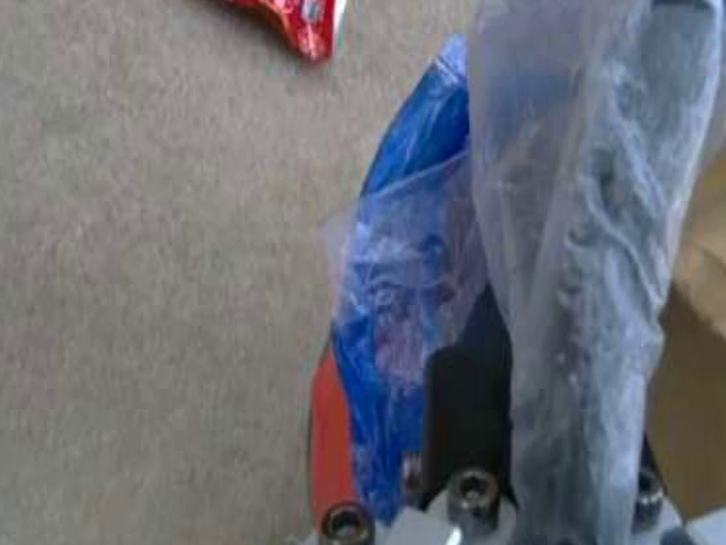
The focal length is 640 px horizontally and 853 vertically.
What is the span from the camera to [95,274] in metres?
0.392

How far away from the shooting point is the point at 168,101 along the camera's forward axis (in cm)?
45.0

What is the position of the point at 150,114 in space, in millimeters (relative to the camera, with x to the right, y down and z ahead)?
(-134, -76, 441)

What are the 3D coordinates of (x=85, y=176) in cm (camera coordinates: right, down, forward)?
(-16.2, -4.2, 40.8)

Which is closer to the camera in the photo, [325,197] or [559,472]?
[559,472]

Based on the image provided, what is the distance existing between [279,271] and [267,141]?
3.02 inches

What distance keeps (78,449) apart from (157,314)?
0.072m

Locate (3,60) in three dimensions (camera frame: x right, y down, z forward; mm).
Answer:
(-206, -91, 410)

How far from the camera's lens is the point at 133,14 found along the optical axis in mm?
459

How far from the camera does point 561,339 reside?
0.280 ft

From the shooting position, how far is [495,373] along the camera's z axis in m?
0.115

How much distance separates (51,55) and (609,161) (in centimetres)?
41.2

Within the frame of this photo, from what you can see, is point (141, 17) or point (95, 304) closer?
point (95, 304)

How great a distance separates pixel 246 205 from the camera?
45.1 cm

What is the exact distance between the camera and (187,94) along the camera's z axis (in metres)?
0.458

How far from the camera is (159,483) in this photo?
1.207 ft

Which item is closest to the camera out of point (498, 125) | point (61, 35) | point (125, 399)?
point (498, 125)

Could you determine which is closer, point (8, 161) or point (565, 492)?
point (565, 492)

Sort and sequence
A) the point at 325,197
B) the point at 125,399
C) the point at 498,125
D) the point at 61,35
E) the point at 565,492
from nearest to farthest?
the point at 565,492 → the point at 498,125 → the point at 125,399 → the point at 61,35 → the point at 325,197

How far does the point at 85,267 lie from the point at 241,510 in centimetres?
13.7

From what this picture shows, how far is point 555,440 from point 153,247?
0.362 meters

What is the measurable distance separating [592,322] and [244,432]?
33.8 cm

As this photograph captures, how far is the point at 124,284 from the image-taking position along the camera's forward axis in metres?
0.397
